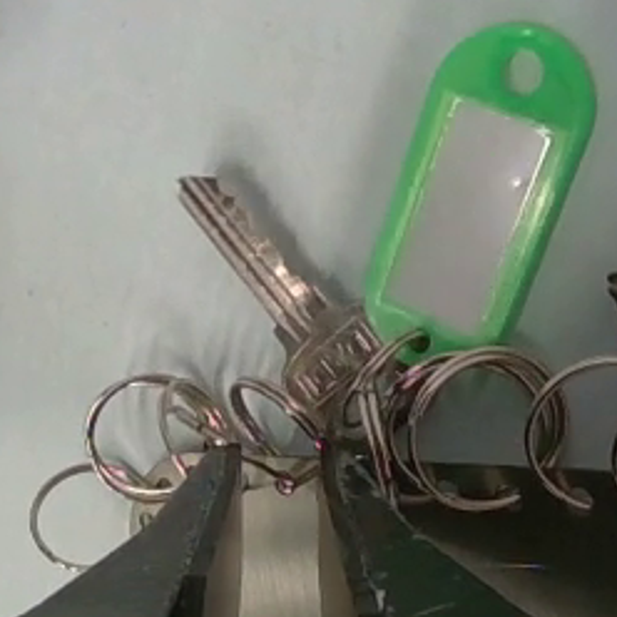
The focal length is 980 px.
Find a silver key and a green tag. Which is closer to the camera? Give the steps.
Silver key: pixel (329, 337), depth ≈ 15.4 cm
Green tag: pixel (511, 100), depth ≈ 13.2 cm
Comparison: 13.2 < 15.4
Closer to the camera: green tag
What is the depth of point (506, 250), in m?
0.136
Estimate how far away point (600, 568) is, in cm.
13.3
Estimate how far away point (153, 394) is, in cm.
18.4
